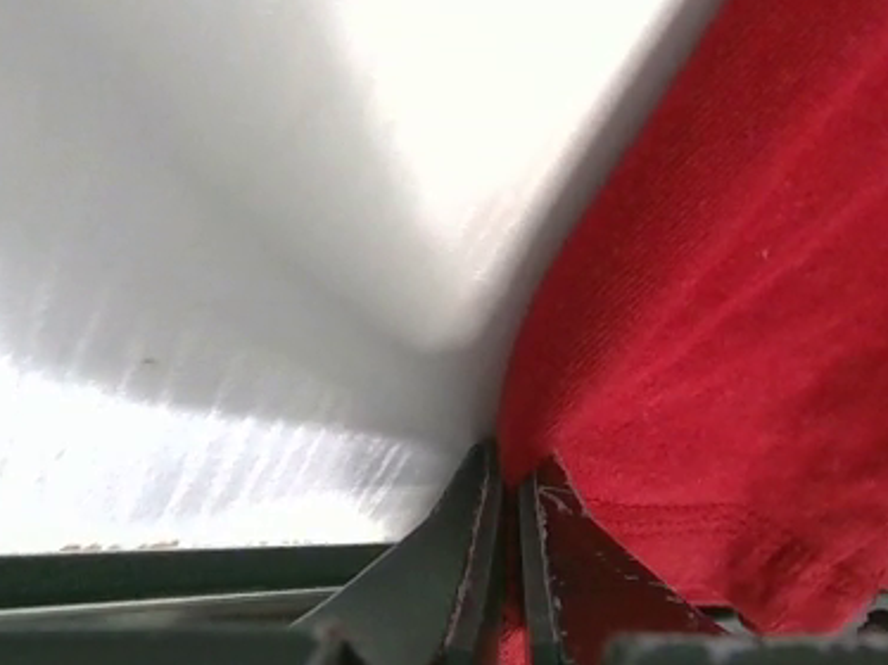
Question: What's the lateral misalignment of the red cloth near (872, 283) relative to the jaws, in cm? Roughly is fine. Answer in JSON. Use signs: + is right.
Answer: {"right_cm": 7}

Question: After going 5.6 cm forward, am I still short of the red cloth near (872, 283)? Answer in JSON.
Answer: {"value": false}

